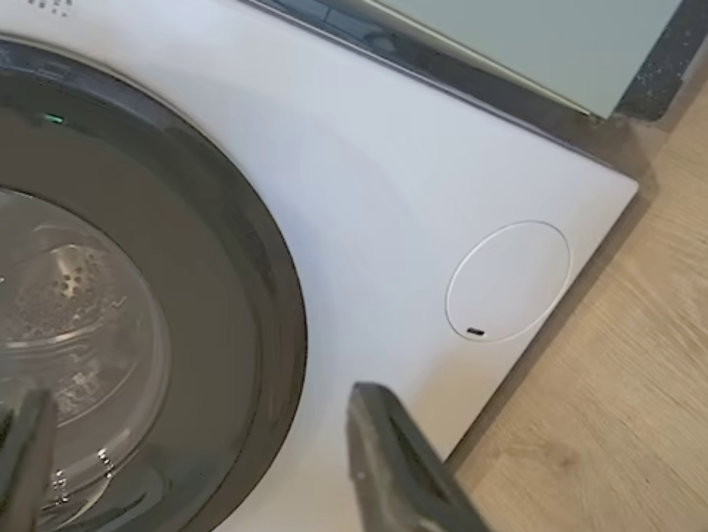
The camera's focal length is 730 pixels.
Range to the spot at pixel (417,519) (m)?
0.084 meters
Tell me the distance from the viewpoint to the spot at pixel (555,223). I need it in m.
0.643 meters
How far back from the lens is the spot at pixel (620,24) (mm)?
596 millimeters
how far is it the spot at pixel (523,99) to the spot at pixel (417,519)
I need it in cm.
55.9 centimeters
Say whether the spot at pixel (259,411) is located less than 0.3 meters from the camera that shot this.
nope
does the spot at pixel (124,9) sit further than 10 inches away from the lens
yep
